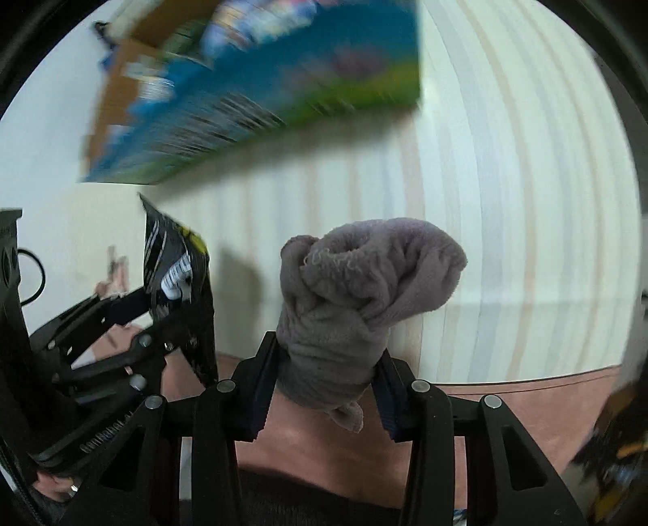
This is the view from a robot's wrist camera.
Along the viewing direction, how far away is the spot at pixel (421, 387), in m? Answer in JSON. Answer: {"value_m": 0.077}
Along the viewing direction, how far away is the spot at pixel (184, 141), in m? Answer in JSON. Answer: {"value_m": 0.173}
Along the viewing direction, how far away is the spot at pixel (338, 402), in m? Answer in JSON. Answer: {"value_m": 0.104}
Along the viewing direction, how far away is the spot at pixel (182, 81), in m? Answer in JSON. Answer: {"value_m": 0.091}
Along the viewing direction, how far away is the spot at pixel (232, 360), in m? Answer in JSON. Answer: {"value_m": 0.272}
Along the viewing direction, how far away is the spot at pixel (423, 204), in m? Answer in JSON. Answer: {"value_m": 0.172}
